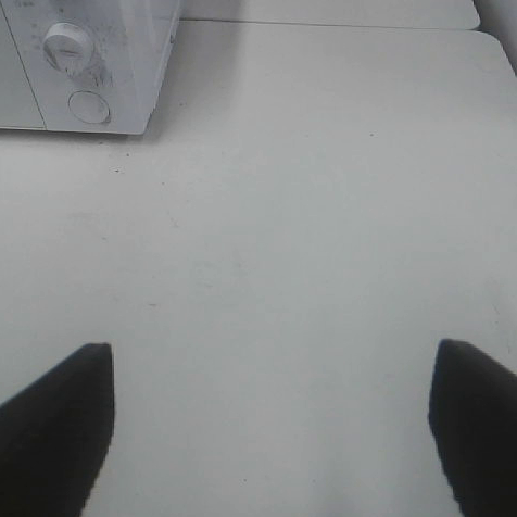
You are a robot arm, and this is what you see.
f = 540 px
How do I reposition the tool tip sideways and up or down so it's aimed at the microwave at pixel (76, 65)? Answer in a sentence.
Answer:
Before approaching the microwave at pixel (76, 65), the arm must first move 0.151 meters left and 0.046 meters up.
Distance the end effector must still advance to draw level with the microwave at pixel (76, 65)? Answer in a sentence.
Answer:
The gripper's remaining advance to be level with the microwave at pixel (76, 65) is 0.364 meters.
